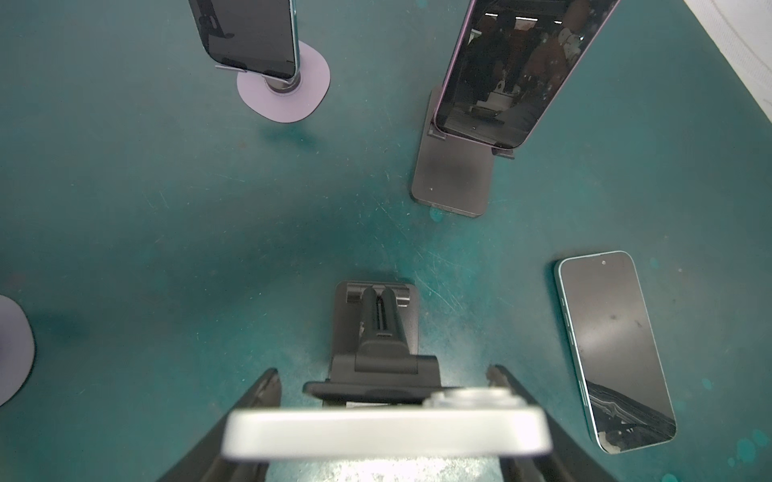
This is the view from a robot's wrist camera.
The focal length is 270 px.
The teal phone seen at (614, 350) has a width of 0.08m.
The estimated depth of the teal phone seen at (614, 350) from the camera is 0.23m.
Looking through the camera, the black folding phone stand seen at (376, 325) is about 0.16m away.
